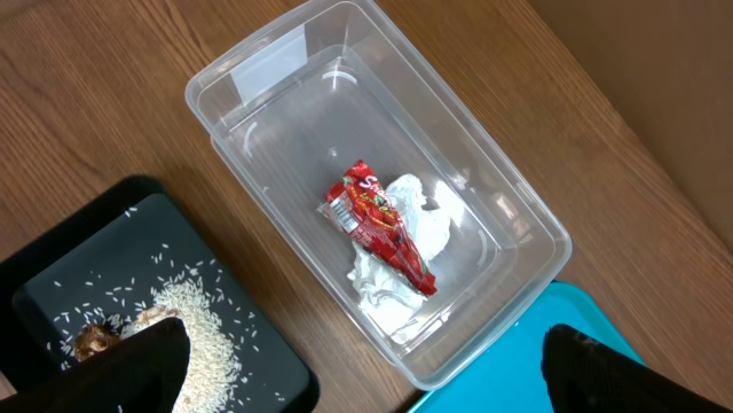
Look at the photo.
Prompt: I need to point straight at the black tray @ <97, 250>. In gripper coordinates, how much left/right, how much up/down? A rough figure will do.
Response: Move the gripper 0.26 m left and 0.12 m down.

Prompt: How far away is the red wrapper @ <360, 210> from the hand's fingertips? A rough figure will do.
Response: 0.24 m in a straight line.

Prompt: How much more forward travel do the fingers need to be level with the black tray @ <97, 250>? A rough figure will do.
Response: About 0.23 m along the axis.

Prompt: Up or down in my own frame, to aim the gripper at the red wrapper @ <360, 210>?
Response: Move down.

